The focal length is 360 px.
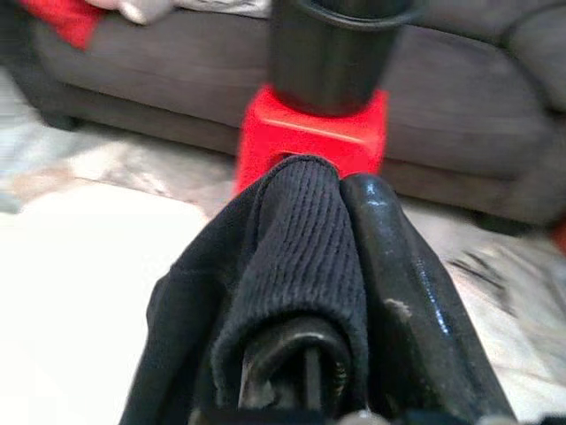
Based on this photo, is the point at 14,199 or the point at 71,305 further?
the point at 14,199

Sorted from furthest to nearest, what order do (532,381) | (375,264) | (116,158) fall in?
(116,158)
(532,381)
(375,264)

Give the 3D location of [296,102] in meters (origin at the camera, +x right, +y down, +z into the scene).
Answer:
(0.024, -0.205, 0.701)

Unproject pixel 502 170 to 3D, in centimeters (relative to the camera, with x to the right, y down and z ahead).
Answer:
(57.3, -9.9, 94.4)

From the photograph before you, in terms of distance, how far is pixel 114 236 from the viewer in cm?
98.1

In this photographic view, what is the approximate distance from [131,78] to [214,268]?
3.520 feet

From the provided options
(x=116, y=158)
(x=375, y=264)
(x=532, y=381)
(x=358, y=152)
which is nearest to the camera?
(x=375, y=264)

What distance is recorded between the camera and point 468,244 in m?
1.101

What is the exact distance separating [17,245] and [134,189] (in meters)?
0.336

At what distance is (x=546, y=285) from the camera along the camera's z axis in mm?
1019

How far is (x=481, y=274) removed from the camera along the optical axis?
1.019 m

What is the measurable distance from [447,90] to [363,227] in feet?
3.117

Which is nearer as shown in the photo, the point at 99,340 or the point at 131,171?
the point at 99,340

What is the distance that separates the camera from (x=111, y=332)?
800mm

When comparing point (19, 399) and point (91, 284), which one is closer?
point (19, 399)

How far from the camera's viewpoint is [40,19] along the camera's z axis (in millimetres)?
955

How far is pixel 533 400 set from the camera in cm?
80.4

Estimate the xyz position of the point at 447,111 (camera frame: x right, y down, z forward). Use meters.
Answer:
(0.400, -0.237, 0.882)

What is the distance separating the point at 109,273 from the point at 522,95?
1117 millimetres

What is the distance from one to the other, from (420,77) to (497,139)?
0.798 feet

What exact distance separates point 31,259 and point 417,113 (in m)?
1.036

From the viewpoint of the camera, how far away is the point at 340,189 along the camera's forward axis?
0.274 ft

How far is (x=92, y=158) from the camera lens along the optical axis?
3.966 ft
